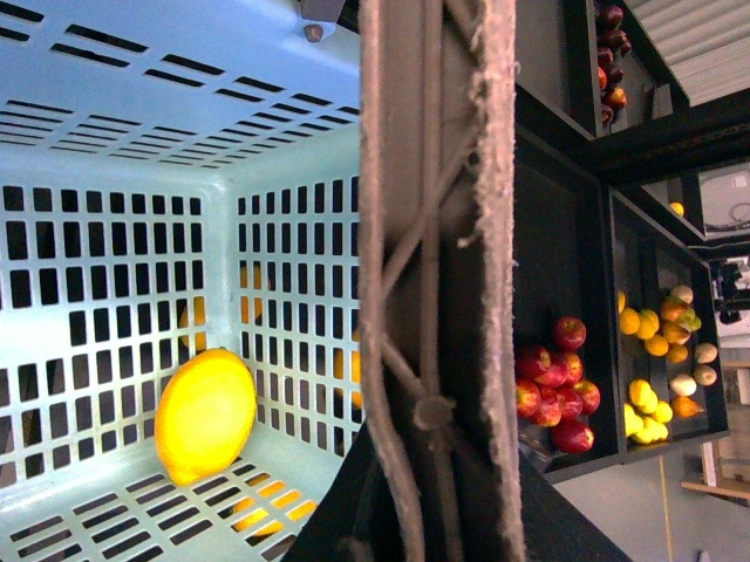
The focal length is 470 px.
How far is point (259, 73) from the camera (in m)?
0.18
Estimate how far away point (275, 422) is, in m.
0.34
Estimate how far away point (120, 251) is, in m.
0.30
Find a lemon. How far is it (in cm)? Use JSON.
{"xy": [206, 416], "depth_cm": 30.4}
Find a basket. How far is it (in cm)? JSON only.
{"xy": [141, 105], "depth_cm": 20.0}
